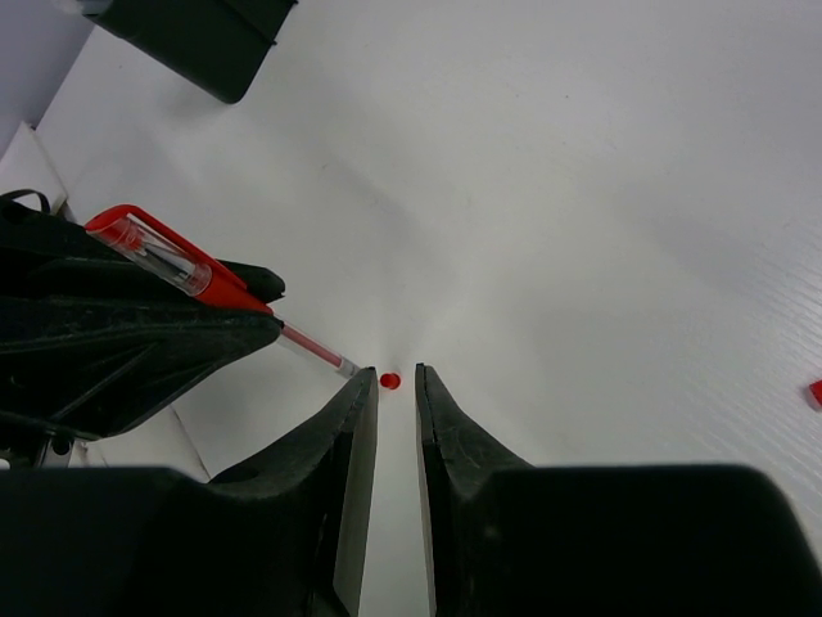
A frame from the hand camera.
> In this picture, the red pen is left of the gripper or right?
Hmm, left.
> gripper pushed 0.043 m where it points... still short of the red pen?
No
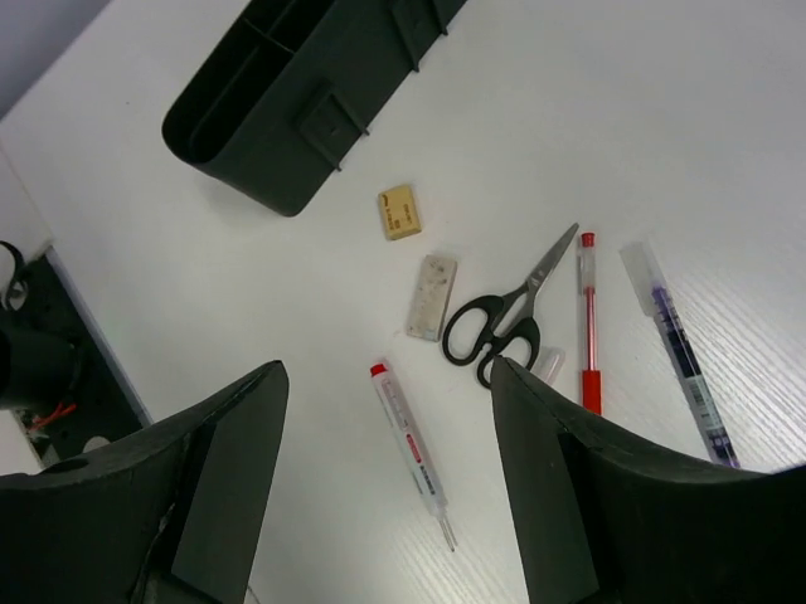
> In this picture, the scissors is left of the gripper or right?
Hmm, right.
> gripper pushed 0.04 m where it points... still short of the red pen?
Yes
